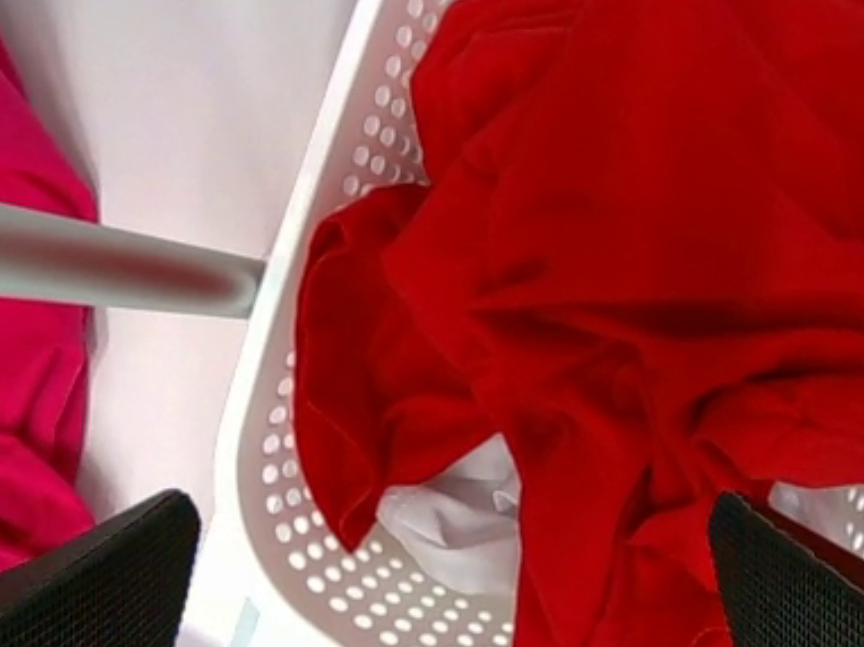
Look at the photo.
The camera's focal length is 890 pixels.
[INFO] the red t-shirt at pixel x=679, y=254 offset from fingertips along pointing direction (centimetres): 10.2
[INFO] gripper lateral delta to the red t-shirt (centimetres; positive means left): -6.1
